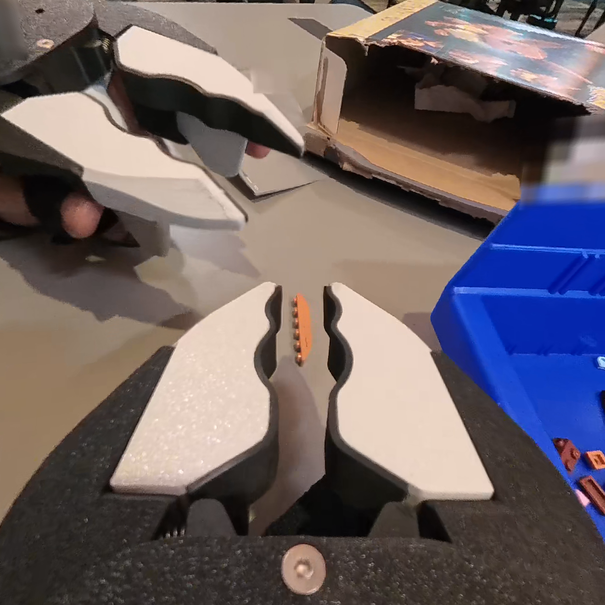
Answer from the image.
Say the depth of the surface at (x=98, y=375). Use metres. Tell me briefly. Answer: 0.184 meters, roughly.
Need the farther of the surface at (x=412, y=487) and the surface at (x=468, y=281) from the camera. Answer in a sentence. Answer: The more distant is the surface at (x=468, y=281).
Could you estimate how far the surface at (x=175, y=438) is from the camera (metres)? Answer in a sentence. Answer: It's 0.071 meters away.
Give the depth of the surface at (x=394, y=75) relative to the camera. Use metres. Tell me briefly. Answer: Roughly 0.506 meters.
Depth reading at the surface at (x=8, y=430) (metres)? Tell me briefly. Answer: About 0.162 meters from the camera.
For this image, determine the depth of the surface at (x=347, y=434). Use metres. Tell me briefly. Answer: 0.072 meters.
